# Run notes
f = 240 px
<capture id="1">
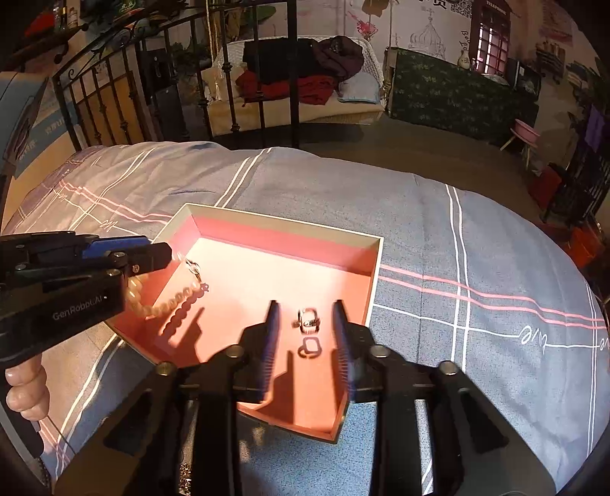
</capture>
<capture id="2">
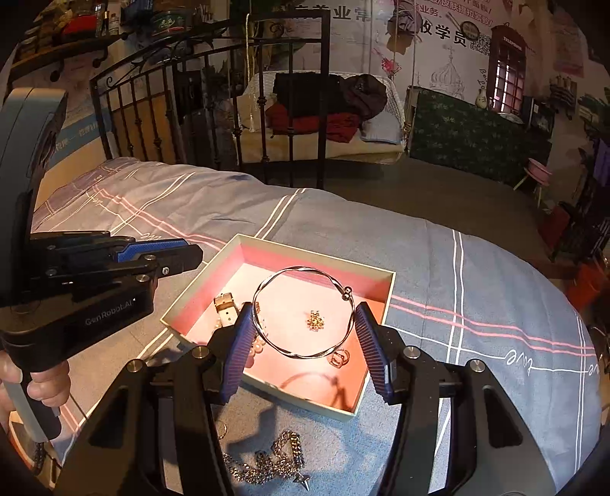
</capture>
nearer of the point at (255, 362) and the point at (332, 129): point at (255, 362)
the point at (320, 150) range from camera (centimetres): 85.4
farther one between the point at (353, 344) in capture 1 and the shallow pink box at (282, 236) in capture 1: shallow pink box at (282, 236) in capture 1
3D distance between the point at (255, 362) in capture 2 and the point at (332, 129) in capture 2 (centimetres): 133.8
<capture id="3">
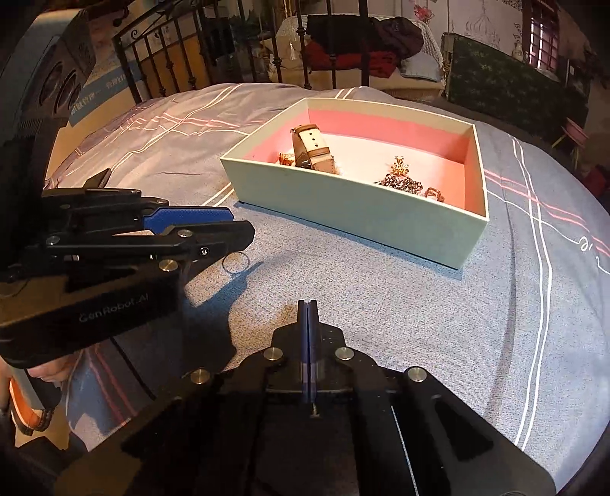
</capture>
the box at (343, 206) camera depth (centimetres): 15.0
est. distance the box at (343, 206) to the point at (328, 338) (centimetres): 8.7
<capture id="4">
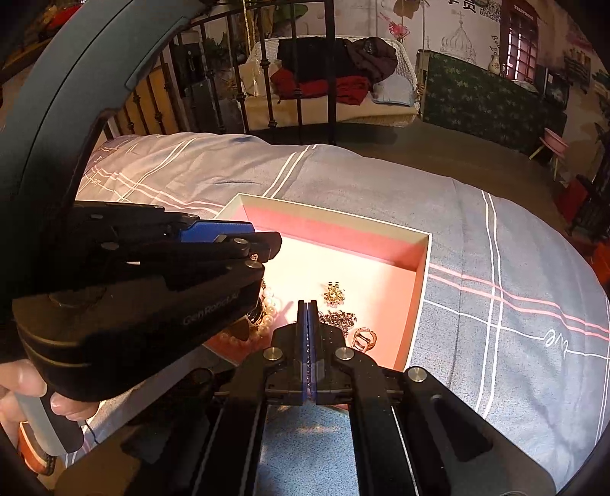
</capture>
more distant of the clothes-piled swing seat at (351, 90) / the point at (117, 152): clothes-piled swing seat at (351, 90)
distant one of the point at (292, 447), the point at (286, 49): point at (286, 49)
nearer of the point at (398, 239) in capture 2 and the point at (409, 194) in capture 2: point at (398, 239) in capture 2
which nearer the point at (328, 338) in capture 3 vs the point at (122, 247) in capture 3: point at (122, 247) in capture 3
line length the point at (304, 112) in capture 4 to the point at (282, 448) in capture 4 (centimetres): 136.7
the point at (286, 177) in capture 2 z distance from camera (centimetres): 151.1
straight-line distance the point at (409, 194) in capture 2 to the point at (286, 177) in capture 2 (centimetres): 86.5
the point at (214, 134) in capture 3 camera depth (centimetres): 32.6
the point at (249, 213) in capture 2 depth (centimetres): 40.6
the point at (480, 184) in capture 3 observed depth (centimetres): 11.7
